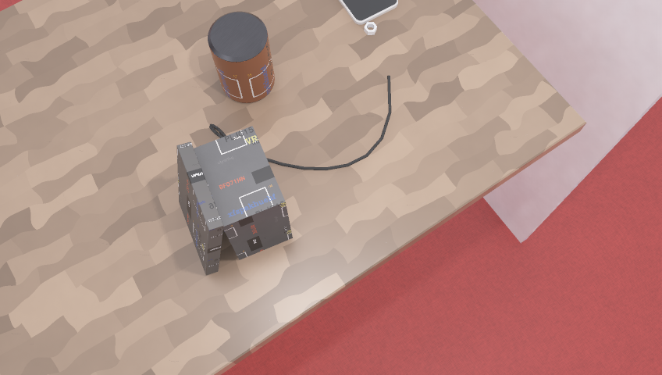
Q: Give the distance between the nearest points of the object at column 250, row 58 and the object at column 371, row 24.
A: 14.5 cm.
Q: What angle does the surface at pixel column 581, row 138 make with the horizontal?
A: 90°.
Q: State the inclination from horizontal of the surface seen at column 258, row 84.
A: 90°.
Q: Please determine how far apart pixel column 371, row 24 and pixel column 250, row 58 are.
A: 22.1 cm.
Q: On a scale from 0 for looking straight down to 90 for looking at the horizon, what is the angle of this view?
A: 22°.
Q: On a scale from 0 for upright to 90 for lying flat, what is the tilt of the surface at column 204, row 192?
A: 78°.
